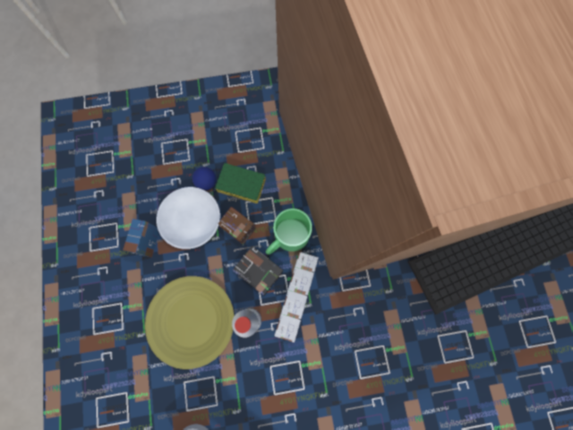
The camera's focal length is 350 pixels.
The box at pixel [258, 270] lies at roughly 79.4 centimetres from the camera.
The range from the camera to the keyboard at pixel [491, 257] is 81.4 centimetres.
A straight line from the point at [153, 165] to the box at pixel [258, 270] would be 38.0 centimetres long.
